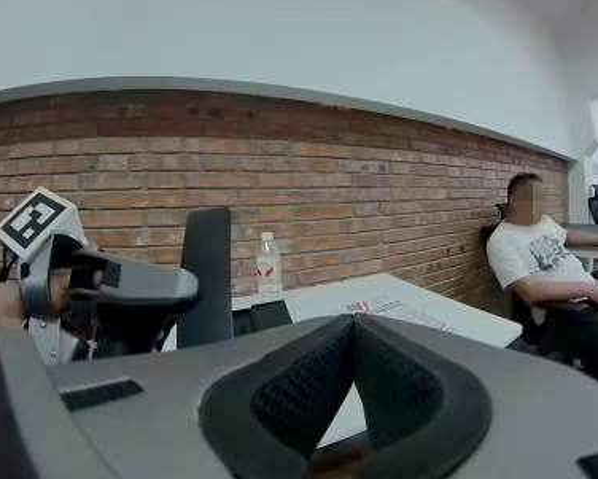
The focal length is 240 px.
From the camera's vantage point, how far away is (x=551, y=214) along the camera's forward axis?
4.624 ft

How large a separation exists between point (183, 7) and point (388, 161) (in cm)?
95.7

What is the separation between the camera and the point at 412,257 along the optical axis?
1023mm

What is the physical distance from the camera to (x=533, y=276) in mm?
757

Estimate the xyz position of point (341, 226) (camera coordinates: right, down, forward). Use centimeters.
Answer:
(16.1, -4.7, 91.9)

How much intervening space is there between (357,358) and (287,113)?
87.5 cm

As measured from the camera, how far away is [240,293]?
85.8 centimetres

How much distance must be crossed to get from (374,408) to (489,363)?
0.178ft

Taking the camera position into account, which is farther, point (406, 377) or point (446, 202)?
point (446, 202)

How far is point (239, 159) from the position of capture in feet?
2.627

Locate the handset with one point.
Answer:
(204, 263)

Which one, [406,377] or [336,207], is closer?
[406,377]

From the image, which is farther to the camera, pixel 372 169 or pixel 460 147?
pixel 460 147

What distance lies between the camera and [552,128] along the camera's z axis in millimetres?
1122

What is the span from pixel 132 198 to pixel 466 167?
4.958 ft

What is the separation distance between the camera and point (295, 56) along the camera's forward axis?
0.653m

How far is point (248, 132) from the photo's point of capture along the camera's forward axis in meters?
0.795

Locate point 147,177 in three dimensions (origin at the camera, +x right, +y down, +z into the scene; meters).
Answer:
(-0.504, -0.184, 0.739)
